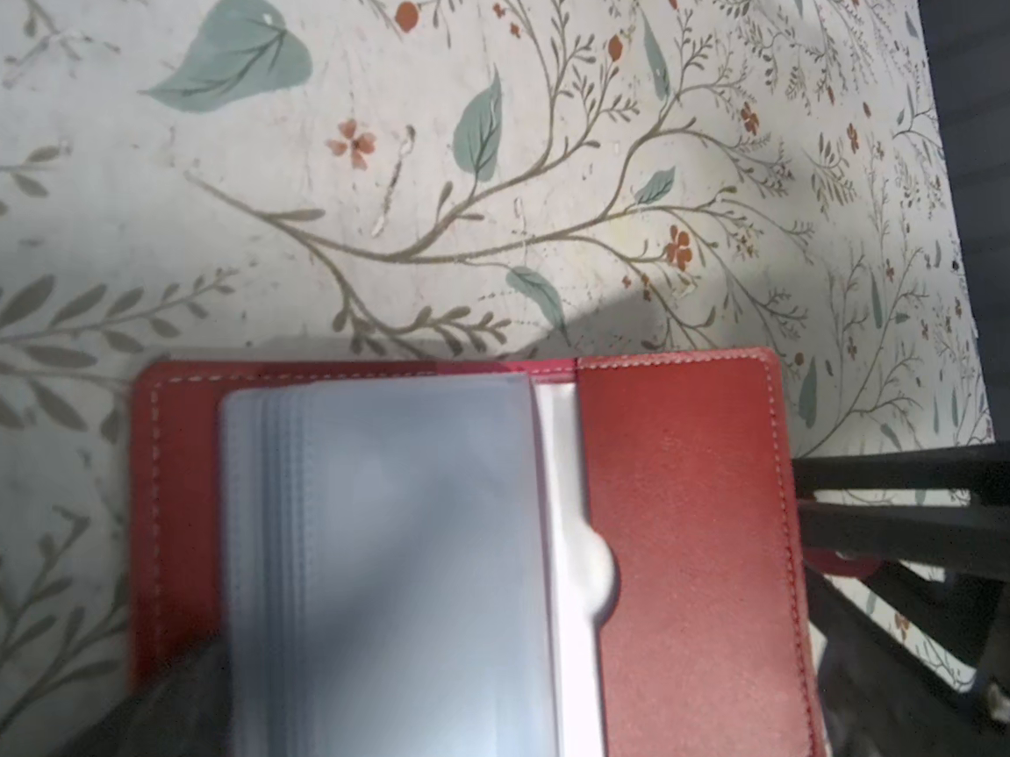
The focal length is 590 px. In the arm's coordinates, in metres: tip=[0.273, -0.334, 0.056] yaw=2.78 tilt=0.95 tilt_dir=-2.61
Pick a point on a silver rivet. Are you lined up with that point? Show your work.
Silver rivet: pixel (999, 704)
Where the gripper would land if lowered vertically: (432, 638)
Gap right in the image ≈ 0.117 m
Gap up in the image ≈ -0.022 m
Image right, in the arm's axes = (cos(yaw), sin(yaw)) = (cos(2.78), sin(2.78)) = (-0.935, 0.354)
Image up, in the arm's axes = (-sin(yaw), cos(yaw)) = (-0.354, -0.935)
Move = gap right × image right + gap up × image up = 0.117 × (-0.935, 0.354) + (-0.022) × (-0.354, -0.935) = (-0.102, 0.062) m
Target = tip + move = (0.273, -0.334) + (-0.102, 0.062) = (0.171, -0.272) m
Length of the move = √((-0.102)² + 0.062²) = 0.119 m
Lined up (within 0.02 m)? 0.119 ≥ 0.02, so no
